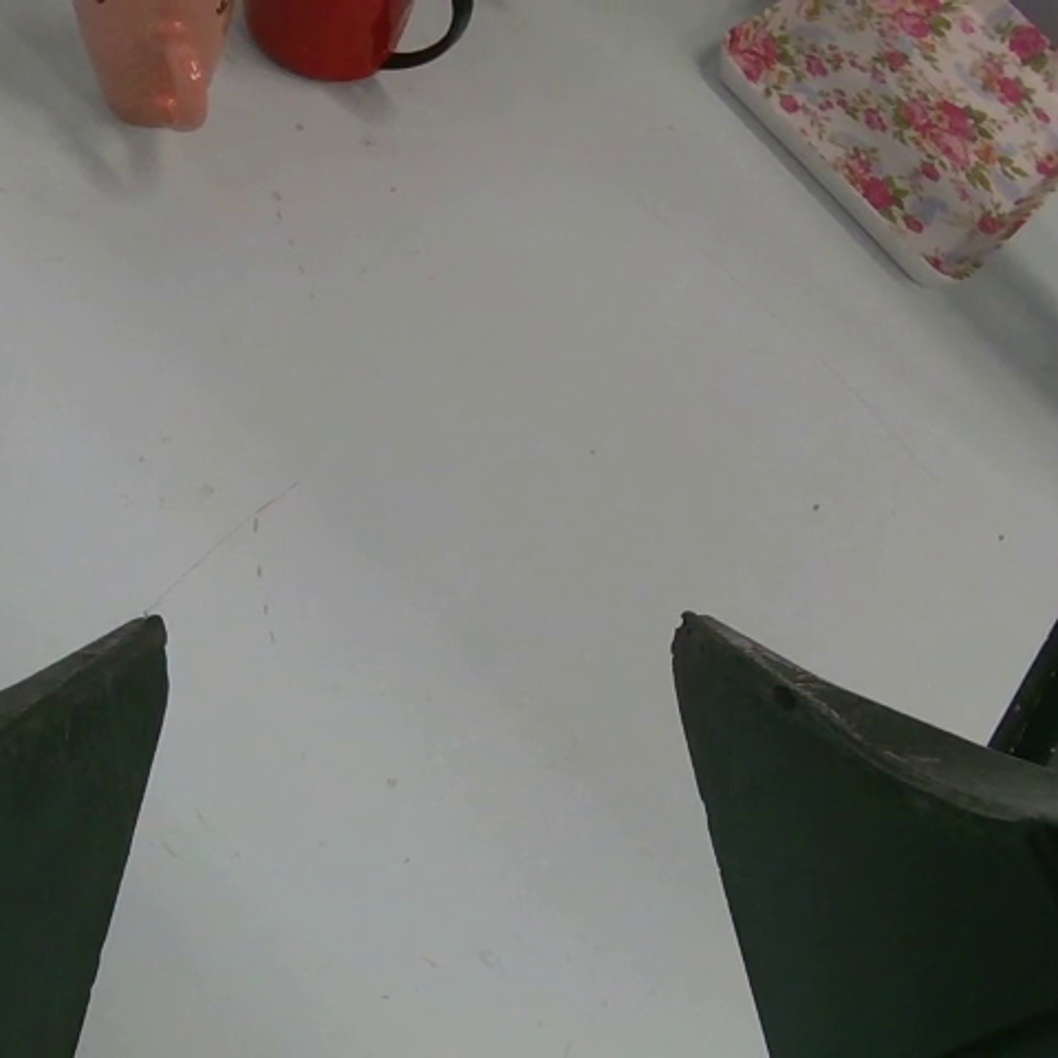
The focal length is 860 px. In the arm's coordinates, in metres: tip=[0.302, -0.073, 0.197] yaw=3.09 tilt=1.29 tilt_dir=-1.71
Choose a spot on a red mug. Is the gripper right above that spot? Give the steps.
Red mug: pixel (318, 38)
Where the gripper would land: (293, 776)
Offset right in the picture ≈ -0.011 m, after correcting for the viewing angle (in raw pixels, the point is right of the landing spot)
Offset up in the picture ≈ 0.347 m
Picture right, in the arm's axes = (cos(yaw), sin(yaw)) = (cos(3.09), sin(3.09)) = (-0.999, 0.052)
Picture up, in the arm's axes = (-sin(yaw), cos(yaw)) = (-0.052, -0.999)
Move = offset right * picture right + offset up * picture up = -0.011 * (-0.999, 0.052) + 0.347 * (-0.052, -0.999) = (-0.007, -0.347) m
Goal = tip + move = (0.302, -0.073) + (-0.007, -0.347) = (0.295, -0.420) m
Length of the move = sqrt((-0.007)^2 + (-0.347)^2) = 0.347 m
Lined up (within 0.02 m)? 0.347 >= 0.02, so no
